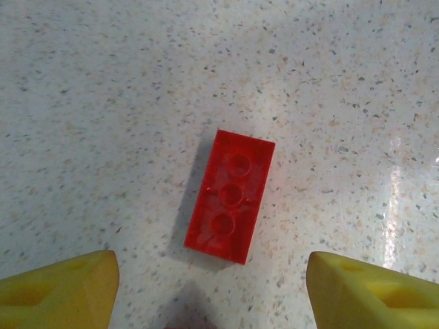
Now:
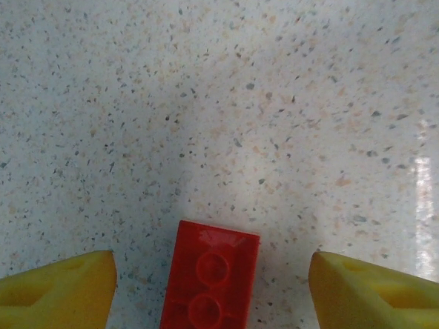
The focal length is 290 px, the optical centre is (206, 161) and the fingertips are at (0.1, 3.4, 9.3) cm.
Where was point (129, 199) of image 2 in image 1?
[169, 124]
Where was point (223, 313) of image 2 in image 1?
[244, 196]
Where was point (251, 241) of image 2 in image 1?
[269, 146]
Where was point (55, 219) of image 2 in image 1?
[106, 136]
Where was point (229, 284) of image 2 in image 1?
[250, 176]
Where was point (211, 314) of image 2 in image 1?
[235, 197]
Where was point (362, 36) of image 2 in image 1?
[356, 25]
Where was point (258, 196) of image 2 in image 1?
[271, 129]
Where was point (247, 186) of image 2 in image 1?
[263, 121]
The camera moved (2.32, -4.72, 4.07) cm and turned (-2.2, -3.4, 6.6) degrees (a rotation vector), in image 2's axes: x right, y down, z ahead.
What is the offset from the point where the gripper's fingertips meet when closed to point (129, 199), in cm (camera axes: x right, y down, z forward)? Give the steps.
In image 1: (169, 124)
Lens distortion: small
Corrected for the turn = (169, 124) rotated by (2.2, 3.4, -6.6) degrees = (182, 116)
Shift in y = 116 − 199 = -83 px
Pixels from centre = 116 − 161 = -45 px
Depth = (focal length × move down − pixels from centre × move ahead) ÷ shift = (290 × (-4.72) − (-45) × 4.07) ÷ (-83) = (-1368.8 − (-183.15)) ÷ (-83) = -1185.65 ÷ (-83) = 14.3 cm
Right of the camera = (x − centre x) × depth ÷ focal length = (129 − 206) × 14.3 ÷ 290 = -3.8 cm
Down from the camera = (y − centre y) × depth ÷ focal length = (199 − 161) × 14.3 ÷ 290 = 1.9 cm
From the fingertips = (right, down, depth) − fingertips = (-3.8, 1.9, 14.3) − (0.1, 3.4, 9.3) = (-3.9, -1.5, 5.0) cm
Between the fingers? no
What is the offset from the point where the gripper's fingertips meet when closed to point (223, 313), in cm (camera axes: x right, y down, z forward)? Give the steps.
In image 1: (244, 196)
Lens distortion: small
Corrected for the turn = (244, 196) rotated by (2.2, 3.4, -6.6) degrees = (265, 179)
Shift in y = 179 − 313 = -134 px
Pixels from centre = 179 − 161 = 18 px
Depth = (focal length × move down − pixels from centre × move ahead) ÷ shift = (290 × (-4.72) − 18 × 4.07) ÷ (-134) = (-1368.8 − 73.26) ÷ (-134) = -1442.06 ÷ (-134) = 10.8 cm
Right of the camera = (x − centre x) × depth ÷ focal length = (223 − 206) × 10.8 ÷ 290 = 0.6 cm
Down from the camera = (y − centre y) × depth ÷ focal length = (313 − 161) × 10.8 ÷ 290 = 5.7 cm
From the fingertips = (right, down, depth) − fingertips = (0.6, 5.7, 10.8) − (0.1, 3.4, 9.3) = (0.5, 2.3, 1.5) cm
Between the fingers? no
